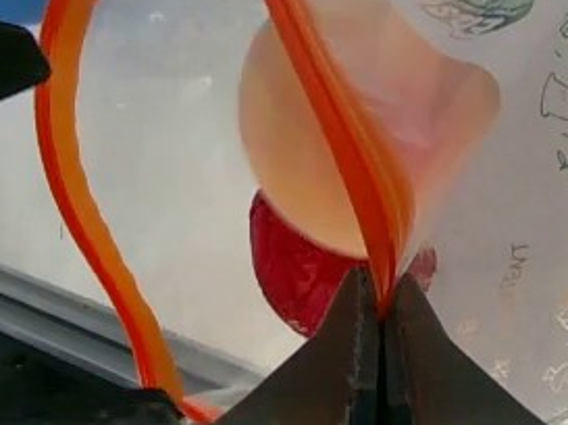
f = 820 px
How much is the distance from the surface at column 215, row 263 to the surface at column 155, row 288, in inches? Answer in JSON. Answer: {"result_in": 2.2}
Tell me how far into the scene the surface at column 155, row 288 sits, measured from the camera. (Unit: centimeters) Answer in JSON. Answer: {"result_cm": 51.9}
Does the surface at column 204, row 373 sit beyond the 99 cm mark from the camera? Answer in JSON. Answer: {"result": false}
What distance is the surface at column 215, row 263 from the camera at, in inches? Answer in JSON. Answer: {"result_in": 19.1}
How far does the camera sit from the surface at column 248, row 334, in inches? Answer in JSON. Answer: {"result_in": 19.0}
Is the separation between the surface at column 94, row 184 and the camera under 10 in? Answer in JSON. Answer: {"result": false}
